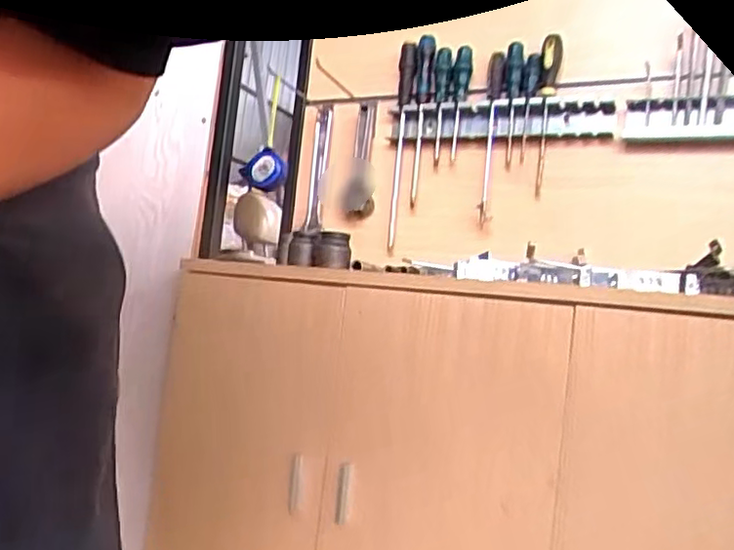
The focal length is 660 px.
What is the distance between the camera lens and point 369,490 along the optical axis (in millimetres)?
796

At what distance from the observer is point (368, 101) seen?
44.97 inches

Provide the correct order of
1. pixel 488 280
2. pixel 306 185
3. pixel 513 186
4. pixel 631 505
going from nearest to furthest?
pixel 631 505
pixel 488 280
pixel 513 186
pixel 306 185

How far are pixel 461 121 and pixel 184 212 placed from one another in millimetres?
491

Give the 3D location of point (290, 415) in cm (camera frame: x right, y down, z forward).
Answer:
(-10.1, 18.6, 86.4)

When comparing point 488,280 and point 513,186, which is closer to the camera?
point 488,280

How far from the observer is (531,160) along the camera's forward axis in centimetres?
100.4

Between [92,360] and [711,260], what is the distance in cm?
67.2

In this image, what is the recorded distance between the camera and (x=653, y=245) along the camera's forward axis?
33.66 inches

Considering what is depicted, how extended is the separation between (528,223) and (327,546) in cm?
53.6

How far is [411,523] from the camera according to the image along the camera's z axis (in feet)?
2.52

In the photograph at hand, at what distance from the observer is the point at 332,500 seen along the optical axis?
81.9 centimetres

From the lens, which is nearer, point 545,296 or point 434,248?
point 545,296

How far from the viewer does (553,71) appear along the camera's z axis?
0.99 meters

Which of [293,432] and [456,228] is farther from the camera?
[456,228]

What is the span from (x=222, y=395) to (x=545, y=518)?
0.46 m

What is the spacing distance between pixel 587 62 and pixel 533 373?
53.1 cm

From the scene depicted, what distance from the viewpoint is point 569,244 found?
0.98 m

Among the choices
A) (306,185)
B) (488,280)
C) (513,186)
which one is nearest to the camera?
(488,280)

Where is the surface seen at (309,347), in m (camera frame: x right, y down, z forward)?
(-0.075, 0.096, 0.866)

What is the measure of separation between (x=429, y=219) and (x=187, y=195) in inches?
16.45

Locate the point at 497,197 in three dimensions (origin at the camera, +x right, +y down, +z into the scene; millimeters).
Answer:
(202, -120, 1018)

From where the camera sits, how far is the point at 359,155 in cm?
114.4
